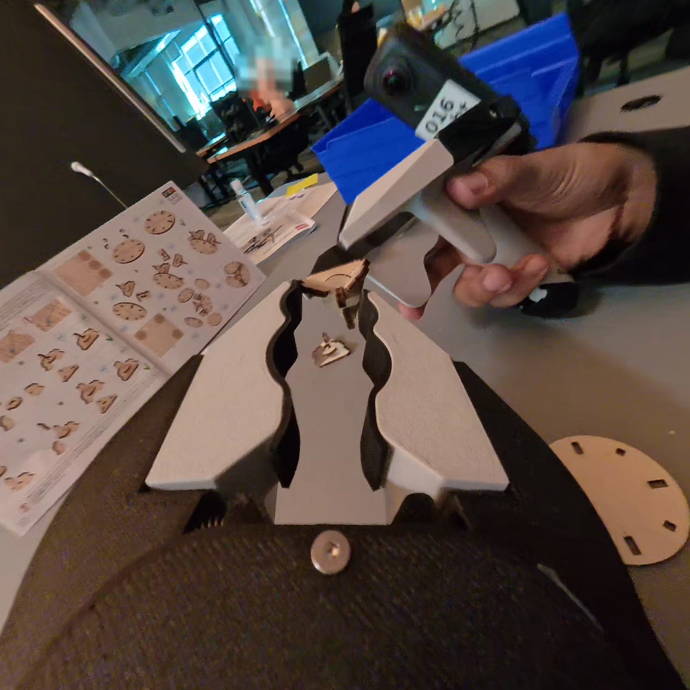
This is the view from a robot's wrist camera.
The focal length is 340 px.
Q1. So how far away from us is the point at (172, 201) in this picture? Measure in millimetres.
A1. Somewhere near 400 millimetres.

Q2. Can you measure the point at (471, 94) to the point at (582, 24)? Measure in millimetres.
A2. The distance is about 1699 millimetres.

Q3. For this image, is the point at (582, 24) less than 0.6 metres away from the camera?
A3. no

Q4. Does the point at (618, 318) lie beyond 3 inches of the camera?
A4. yes

